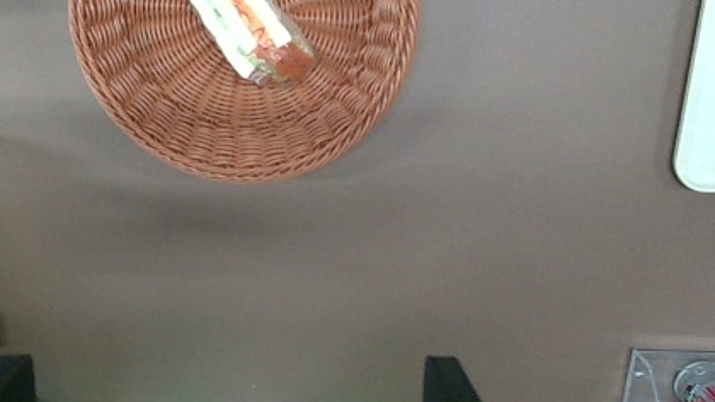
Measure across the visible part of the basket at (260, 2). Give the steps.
Real size: about 28.7 cm
Opposite edges: (70, 2), (417, 2)
Size in pixels = 417 - 70 = 347 px
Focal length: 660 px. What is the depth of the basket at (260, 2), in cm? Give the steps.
Depth = focal length * real size / size in pixels = 660 * 28.7 / 347 = 54.6 cm
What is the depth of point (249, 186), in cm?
65.2
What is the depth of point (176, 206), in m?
0.66
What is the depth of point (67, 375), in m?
0.72
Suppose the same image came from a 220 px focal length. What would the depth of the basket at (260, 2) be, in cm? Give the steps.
Depth = focal length * real size / size in pixels = 220 * 28.7 / 347 = 18.2 cm
